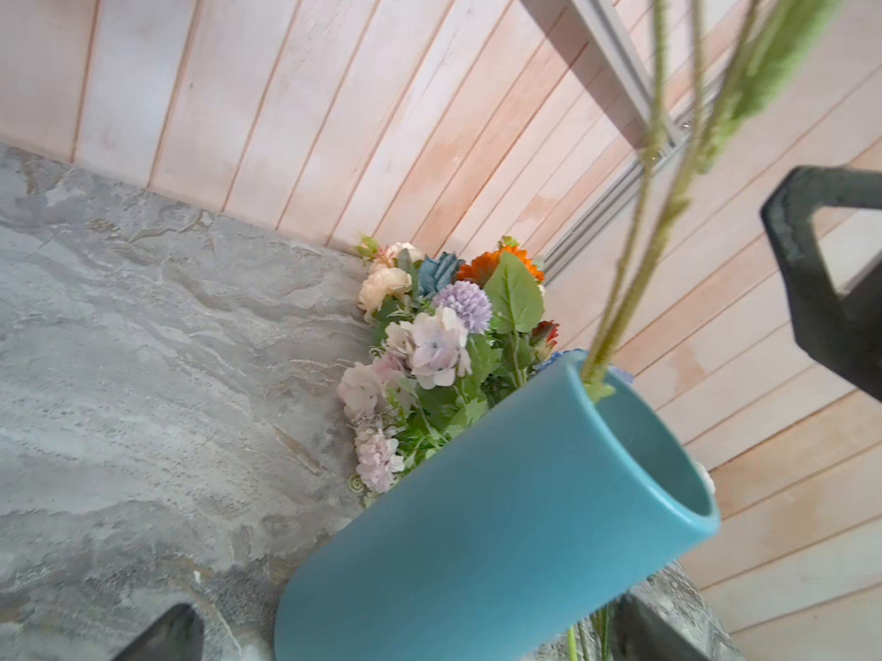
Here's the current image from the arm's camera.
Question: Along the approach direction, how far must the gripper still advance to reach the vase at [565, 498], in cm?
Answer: ~3.9 centimeters

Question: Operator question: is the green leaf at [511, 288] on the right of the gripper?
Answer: Yes

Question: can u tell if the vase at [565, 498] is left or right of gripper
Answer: Right

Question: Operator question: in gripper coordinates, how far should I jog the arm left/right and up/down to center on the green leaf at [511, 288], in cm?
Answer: Right by 13.2 centimeters, down by 3.8 centimeters

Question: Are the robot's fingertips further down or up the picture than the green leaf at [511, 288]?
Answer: Down

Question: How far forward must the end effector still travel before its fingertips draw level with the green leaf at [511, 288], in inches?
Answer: ~16.3 inches

